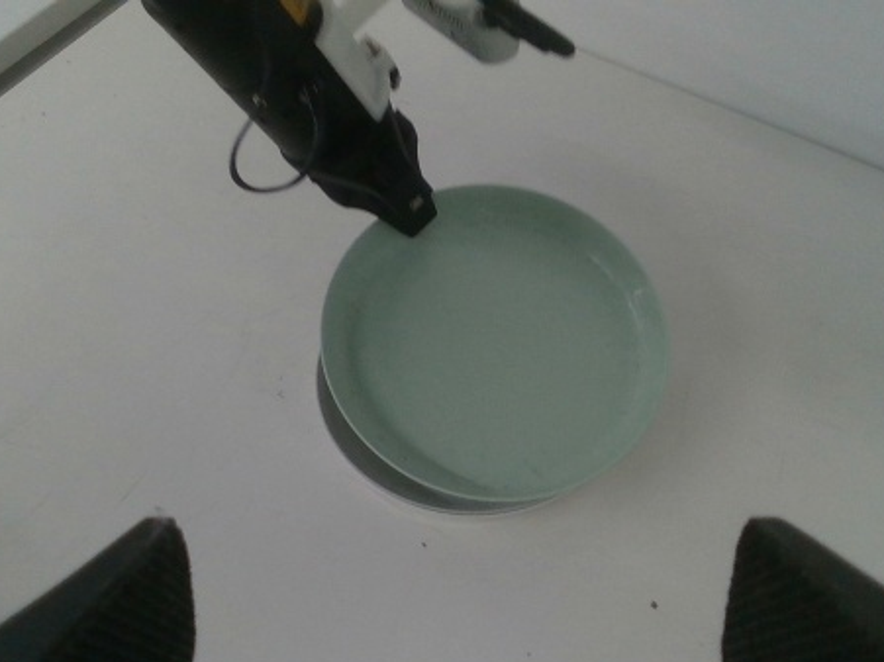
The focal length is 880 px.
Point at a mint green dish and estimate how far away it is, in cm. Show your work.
Pixel: (496, 341)
Endpoints: (346, 420), (642, 271)
Apparent size = sqrt((642 - 346)^2 + (420 - 271)^2) = 331 px
Physical size ≈ 18.5 cm
Depth = focal length * physical size / apparent size = 880 * 18.5 / 331 = 49.2 cm
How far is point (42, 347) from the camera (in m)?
0.577
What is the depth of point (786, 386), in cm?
50.9
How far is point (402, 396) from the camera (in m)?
0.486
